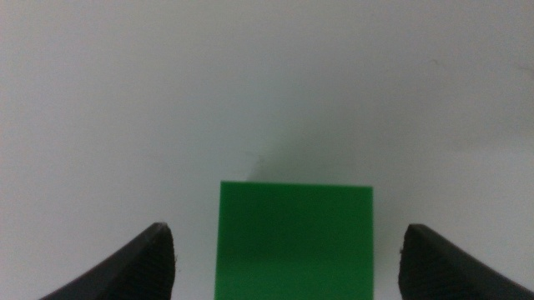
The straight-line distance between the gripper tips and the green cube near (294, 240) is 0.6 in.
